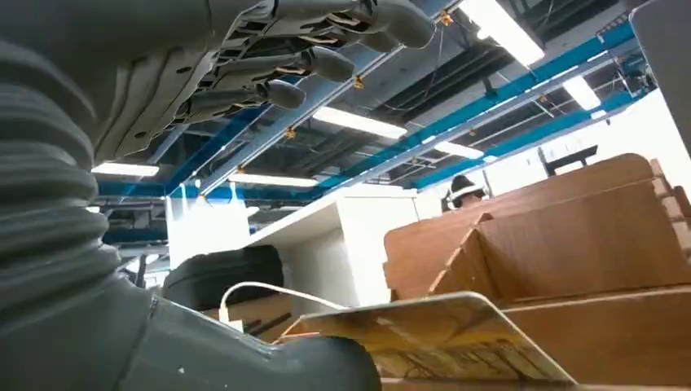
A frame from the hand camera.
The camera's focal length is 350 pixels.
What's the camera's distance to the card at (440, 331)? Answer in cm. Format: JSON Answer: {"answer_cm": 7.7}
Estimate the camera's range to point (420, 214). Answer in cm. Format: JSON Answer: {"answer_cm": 68.7}
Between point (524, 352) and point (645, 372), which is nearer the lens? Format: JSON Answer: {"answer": "point (524, 352)"}
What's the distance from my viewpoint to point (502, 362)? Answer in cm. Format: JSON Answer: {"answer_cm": 8.3}
